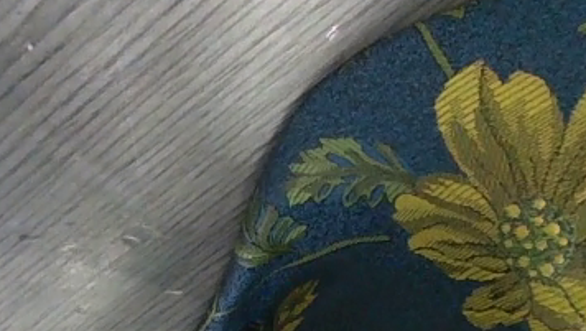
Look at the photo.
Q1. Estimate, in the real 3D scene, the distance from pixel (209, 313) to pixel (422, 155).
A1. 60 mm.

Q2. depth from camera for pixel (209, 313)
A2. 140 mm.

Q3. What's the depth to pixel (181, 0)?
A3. 84 mm.

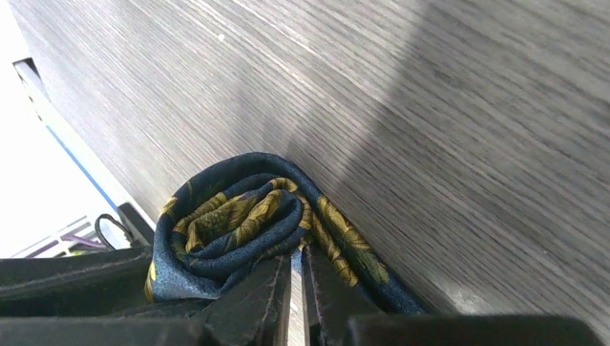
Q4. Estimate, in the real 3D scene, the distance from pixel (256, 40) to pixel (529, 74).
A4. 75 mm.

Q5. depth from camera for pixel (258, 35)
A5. 118 mm.

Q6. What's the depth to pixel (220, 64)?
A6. 141 mm.

